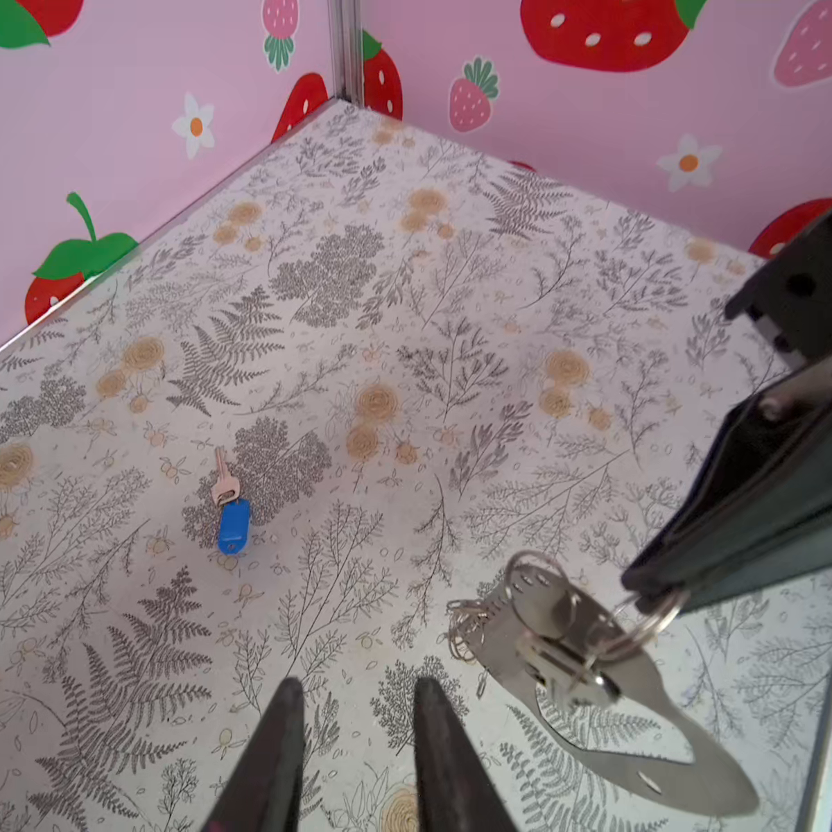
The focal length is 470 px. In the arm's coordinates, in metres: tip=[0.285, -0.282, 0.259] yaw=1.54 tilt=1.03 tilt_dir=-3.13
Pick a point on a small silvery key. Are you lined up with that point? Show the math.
Small silvery key: pixel (223, 475)
Going straight down, the gripper lands at: (383, 738)
Offset right in the image ≈ -0.130 m
Offset up in the image ≈ 0.178 m
Image right, in the arm's axes = (cos(yaw), sin(yaw)) = (cos(1.54), sin(1.54)) = (0.031, 1.000)
Image up, in the arm's axes = (-sin(yaw), cos(yaw)) = (-1.000, 0.031)
Move = offset right · image right + offset up · image up = -0.130 · (0.031, 1.000) + 0.178 · (-1.000, 0.031) = (-0.182, -0.124) m
Target = tip + move = (0.285, -0.282) + (-0.182, -0.124) = (0.103, -0.406) m
Distance to move = √((-0.182)² + (-0.124)²) = 0.220 m
Lined up (within 0.02 m)? 0.220 ≥ 0.02, so no
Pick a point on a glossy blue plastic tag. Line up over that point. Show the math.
Glossy blue plastic tag: pixel (234, 525)
Going straight down, the gripper lands at: (383, 738)
Offset right in the image ≈ -0.113 m
Offset up in the image ≈ 0.134 m
Image right, in the arm's axes = (cos(yaw), sin(yaw)) = (cos(1.54), sin(1.54)) = (0.031, 1.000)
Image up, in the arm's axes = (-sin(yaw), cos(yaw)) = (-1.000, 0.031)
Move = offset right · image right + offset up · image up = -0.113 · (0.031, 1.000) + 0.134 · (-1.000, 0.031) = (-0.138, -0.109) m
Target = tip + move = (0.285, -0.282) + (-0.138, -0.109) = (0.147, -0.391) m
Distance to move = √((-0.138)² + (-0.109)²) = 0.176 m
Already lined up (within 0.02 m)? 0.176 ≥ 0.02, so no
